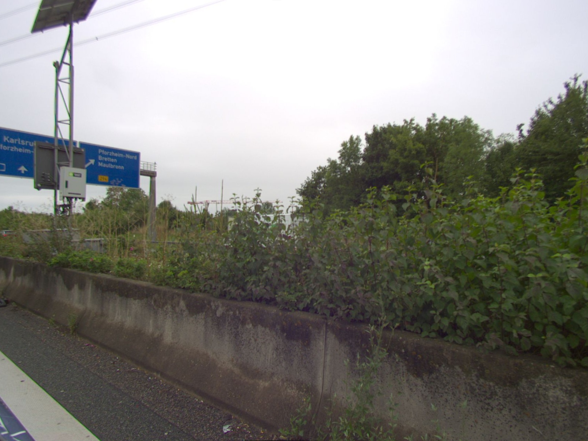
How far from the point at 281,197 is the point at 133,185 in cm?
4247

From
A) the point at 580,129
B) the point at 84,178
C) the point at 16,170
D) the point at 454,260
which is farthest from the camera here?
the point at 16,170

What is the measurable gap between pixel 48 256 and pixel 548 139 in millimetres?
29686

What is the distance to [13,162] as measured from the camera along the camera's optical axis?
32592mm

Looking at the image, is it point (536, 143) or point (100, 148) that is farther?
point (100, 148)

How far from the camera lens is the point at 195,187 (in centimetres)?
490

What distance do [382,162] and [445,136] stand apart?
5907 millimetres

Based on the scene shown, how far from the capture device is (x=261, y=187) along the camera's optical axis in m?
3.73

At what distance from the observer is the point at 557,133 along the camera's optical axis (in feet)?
75.2

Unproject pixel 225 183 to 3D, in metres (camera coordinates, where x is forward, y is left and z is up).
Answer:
(3.95, 0.74, 0.38)

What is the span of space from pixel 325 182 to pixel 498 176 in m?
21.1

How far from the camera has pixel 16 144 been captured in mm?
32792

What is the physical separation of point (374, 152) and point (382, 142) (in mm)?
1813

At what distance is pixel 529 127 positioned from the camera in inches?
1162

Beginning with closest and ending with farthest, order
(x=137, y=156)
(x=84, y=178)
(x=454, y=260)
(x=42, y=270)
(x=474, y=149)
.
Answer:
(x=454, y=260)
(x=42, y=270)
(x=84, y=178)
(x=474, y=149)
(x=137, y=156)

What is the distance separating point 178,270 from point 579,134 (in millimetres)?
24805

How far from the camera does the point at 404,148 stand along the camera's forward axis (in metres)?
32.5

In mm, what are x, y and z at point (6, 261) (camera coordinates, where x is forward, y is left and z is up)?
(8171, 6601, -913)

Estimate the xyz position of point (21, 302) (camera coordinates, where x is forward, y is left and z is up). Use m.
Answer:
(6.44, 4.92, -1.43)

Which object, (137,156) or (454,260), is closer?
(454,260)

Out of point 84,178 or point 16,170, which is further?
point 16,170

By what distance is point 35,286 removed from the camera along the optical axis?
253 inches

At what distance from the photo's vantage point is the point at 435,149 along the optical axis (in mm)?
33865
